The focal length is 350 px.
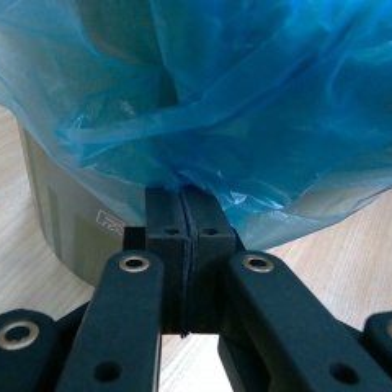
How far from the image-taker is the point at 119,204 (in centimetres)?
13.4

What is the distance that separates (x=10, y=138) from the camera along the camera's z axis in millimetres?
257

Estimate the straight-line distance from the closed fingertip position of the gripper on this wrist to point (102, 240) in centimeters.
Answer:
7.4

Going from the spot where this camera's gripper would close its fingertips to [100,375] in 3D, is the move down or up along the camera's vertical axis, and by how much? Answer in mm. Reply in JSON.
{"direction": "down", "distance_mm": 19}

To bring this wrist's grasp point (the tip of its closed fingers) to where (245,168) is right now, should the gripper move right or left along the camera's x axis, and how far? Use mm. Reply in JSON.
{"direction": "right", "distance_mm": 20}

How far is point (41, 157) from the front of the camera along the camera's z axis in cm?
15.2

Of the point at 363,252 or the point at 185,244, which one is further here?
the point at 363,252

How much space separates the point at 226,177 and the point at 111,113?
0.04 m

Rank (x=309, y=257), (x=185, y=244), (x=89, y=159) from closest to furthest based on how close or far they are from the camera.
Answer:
(x=185, y=244), (x=89, y=159), (x=309, y=257)

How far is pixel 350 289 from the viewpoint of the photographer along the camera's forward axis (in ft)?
0.94

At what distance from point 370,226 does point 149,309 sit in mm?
320

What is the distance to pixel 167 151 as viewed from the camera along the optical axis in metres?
0.10

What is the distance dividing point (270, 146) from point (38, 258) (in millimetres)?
174

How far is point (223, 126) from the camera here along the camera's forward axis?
0.09m

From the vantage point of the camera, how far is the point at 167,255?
0.08 m

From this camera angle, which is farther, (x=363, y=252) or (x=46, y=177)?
(x=363, y=252)

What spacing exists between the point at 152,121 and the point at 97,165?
27mm

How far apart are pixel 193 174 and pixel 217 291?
3.6 centimetres

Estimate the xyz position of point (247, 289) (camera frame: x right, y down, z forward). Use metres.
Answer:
(0.009, 0.018, 0.069)

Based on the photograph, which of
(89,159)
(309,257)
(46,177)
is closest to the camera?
(89,159)

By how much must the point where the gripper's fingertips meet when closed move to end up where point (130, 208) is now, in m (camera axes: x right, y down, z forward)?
(-0.018, -0.002, 0.021)

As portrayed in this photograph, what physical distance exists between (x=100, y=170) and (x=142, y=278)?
5.2cm

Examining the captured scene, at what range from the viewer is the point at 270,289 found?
0.07m

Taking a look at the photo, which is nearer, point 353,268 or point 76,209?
point 76,209

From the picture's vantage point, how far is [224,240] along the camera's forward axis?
0.272 ft

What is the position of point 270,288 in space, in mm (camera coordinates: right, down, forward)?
(14, 17, 69)

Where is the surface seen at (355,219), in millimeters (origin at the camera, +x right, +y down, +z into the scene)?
(138, 21, 336)
